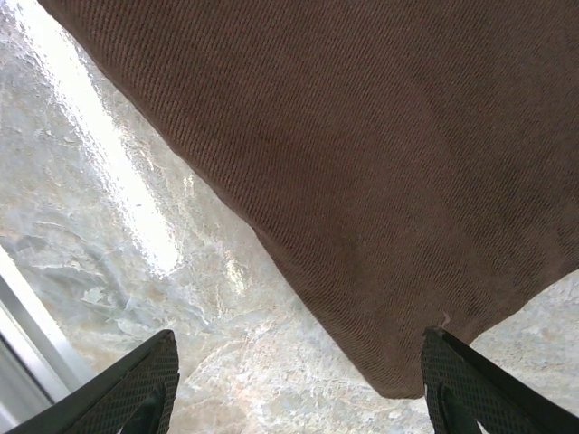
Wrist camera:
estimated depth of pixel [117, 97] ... 5.2 in
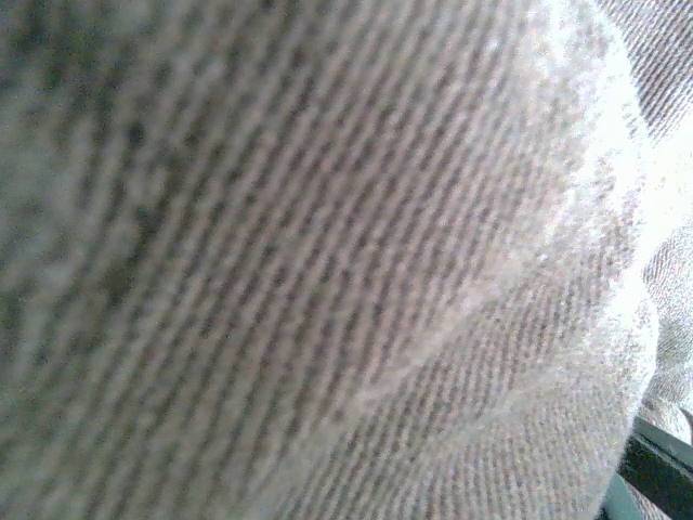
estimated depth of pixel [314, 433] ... 2.7 in
